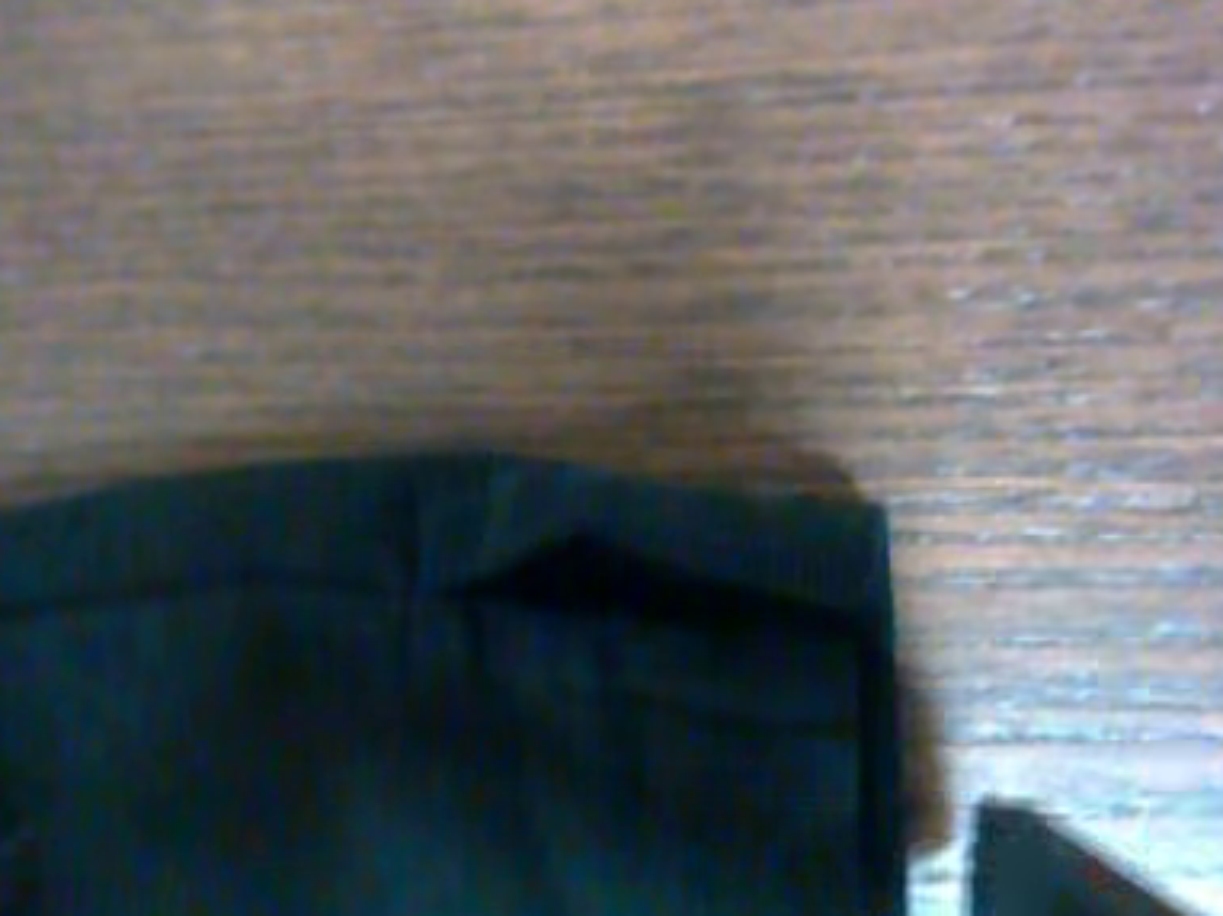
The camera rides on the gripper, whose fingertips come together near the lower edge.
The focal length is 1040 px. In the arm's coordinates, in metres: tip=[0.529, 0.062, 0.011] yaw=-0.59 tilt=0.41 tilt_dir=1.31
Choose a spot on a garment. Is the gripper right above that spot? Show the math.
Garment: at (424, 722)
Going straight down, the gripper lands at: (492, 817)
Error right in the image ≈ -0.008 m
Error up in the image ≈ 0.010 m
Image right, in the arm's axes = (cos(yaw), sin(yaw)) = (cos(-0.59), sin(-0.59)) = (0.831, -0.556)
Image up, in the arm's axes = (-sin(yaw), cos(yaw)) = (0.556, 0.831)
Move = error right × image right + error up × image up = -0.008 × (0.831, -0.556) + 0.010 × (0.556, 0.831) = (-0.001, 0.013) m
Target = tip + move = (0.529, 0.062) + (-0.001, 0.013) = (0.528, 0.075) m
Distance to move = √((-0.001)² + 0.013²) = 0.013 m
Lined up (within 0.02 m)? 0.013 < 0.02, so yes
